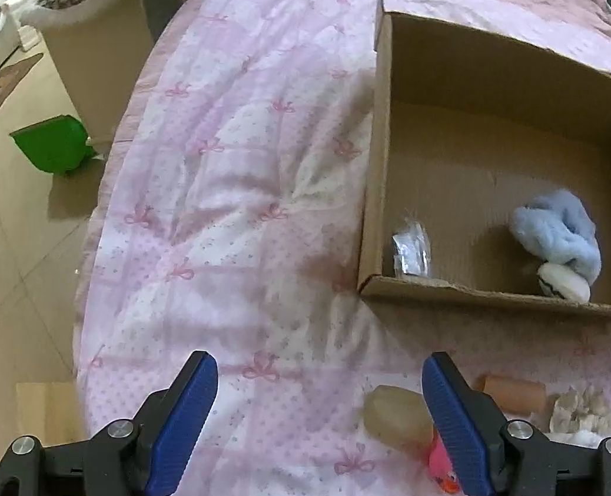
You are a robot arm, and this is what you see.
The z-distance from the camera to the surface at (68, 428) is 48.7 centimetres.
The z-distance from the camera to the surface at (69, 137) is 84.7 centimetres.
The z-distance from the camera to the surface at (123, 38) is 57.9 centimetres.
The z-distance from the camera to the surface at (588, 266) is 19.9 centimetres.
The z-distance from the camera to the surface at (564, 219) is 24.0 centimetres.
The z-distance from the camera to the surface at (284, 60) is 39.1 centimetres.
